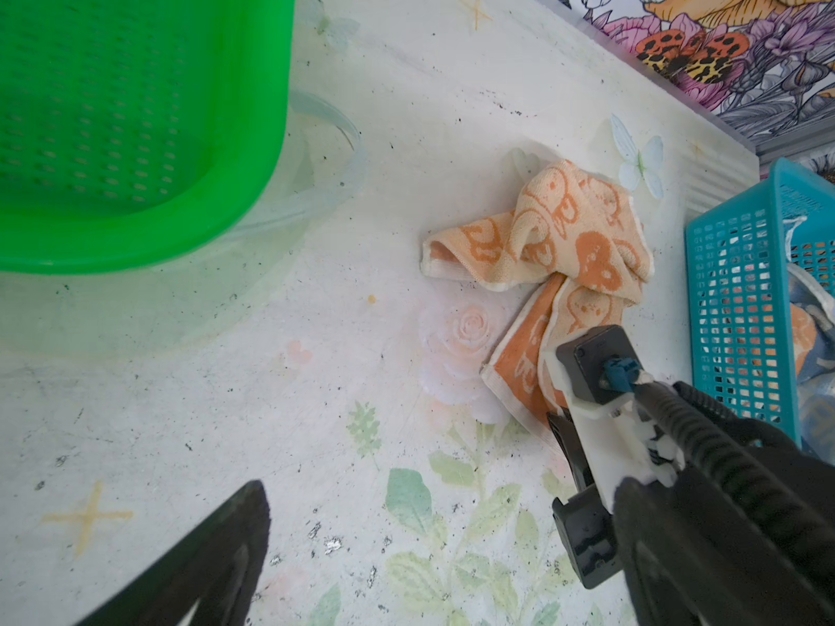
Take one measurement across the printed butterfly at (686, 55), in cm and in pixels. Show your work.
True size ≈ 12.8 cm
Edge pixels: (637, 55), (737, 56)
Size in pixels = √((737 - 637)² + (56 - 55)²) = 100 px
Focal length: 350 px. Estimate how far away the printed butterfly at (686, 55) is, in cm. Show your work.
Depth = focal length · true size / size in pixels = 350 · 12.8 / 100 = 44.8 cm
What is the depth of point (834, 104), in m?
0.533
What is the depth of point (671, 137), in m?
0.466
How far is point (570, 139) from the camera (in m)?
0.369
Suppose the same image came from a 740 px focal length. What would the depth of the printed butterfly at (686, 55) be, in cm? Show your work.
Depth = focal length · true size / size in pixels = 740 · 12.8 / 100 = 94.7 cm
